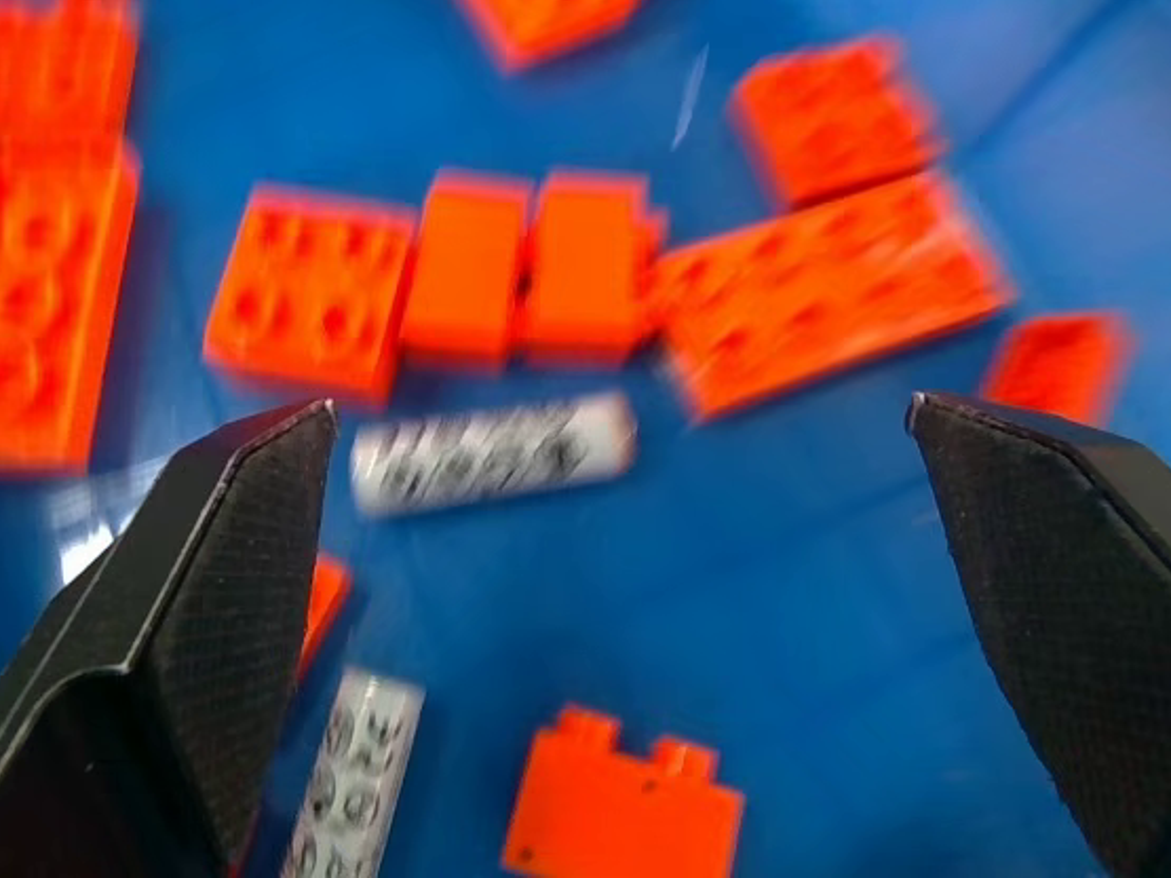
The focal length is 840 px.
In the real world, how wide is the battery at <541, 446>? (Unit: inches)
0.6 in
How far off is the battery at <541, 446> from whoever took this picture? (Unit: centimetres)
14.7 cm
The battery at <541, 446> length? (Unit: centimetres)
5.2 cm
